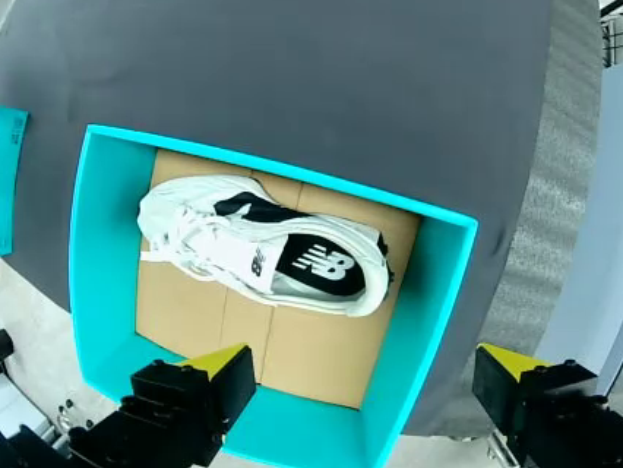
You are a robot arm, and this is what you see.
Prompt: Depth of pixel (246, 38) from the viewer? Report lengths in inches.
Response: 13.6in

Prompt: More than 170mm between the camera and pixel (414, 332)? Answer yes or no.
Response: yes

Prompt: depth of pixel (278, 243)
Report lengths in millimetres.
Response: 263mm

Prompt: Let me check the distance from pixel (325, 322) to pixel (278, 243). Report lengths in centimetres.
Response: 15.8cm

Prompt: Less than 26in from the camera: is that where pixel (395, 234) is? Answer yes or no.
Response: yes

